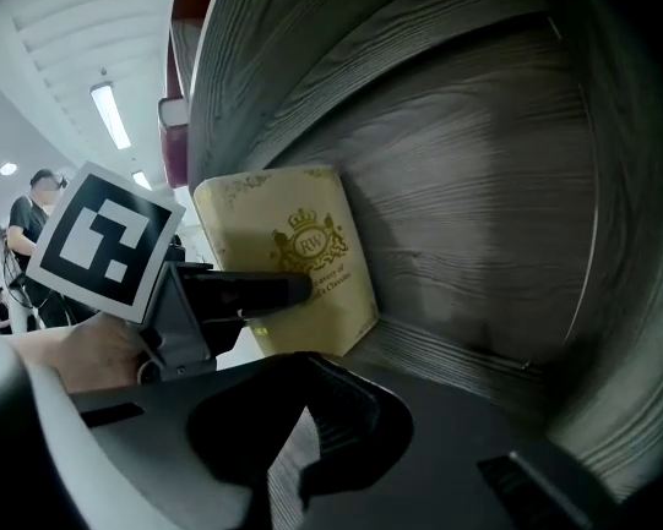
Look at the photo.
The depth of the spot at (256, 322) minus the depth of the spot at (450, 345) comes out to -4.8 cm.
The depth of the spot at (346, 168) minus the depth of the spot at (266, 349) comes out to 5.6 cm.
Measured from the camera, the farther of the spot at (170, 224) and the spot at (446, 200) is the spot at (446, 200).
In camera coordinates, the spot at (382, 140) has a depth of 15.8 cm.
